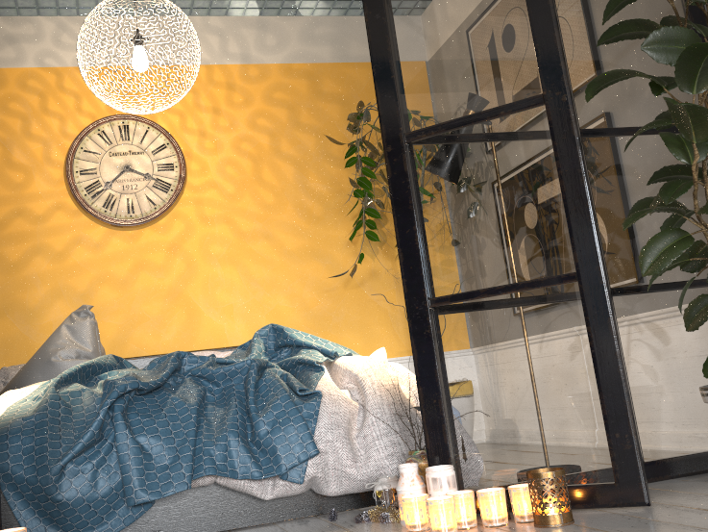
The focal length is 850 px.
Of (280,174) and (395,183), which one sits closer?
(395,183)

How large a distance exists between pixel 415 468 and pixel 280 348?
1155 mm

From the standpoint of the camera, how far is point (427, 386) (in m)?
2.72

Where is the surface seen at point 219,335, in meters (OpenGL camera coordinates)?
(-0.83, -0.42, -5.23)

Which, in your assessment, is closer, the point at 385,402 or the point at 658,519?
the point at 658,519

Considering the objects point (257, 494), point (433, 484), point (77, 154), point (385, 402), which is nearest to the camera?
point (433, 484)

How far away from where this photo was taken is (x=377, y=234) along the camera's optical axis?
5.63 m

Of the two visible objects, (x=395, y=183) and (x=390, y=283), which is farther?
(x=390, y=283)

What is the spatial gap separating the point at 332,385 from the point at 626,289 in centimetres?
110

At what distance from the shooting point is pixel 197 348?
17.0 ft

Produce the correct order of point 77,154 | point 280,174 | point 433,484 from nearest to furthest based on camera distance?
1. point 433,484
2. point 77,154
3. point 280,174

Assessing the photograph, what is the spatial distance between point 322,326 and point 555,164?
3.04m

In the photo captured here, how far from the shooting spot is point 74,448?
274 cm

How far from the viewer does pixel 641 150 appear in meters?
3.13

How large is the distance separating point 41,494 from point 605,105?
7.73ft

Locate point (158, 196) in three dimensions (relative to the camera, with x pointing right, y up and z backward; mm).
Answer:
(-1212, 430, -5235)

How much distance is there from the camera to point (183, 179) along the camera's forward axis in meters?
5.29

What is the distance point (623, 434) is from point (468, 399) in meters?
0.47

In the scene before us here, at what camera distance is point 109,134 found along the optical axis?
5210 millimetres

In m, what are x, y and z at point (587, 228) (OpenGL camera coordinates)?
(0.68, 0.11, -2.50)

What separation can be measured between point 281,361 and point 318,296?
6.66ft

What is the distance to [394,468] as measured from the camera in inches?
117

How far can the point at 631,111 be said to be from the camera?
10.3 feet
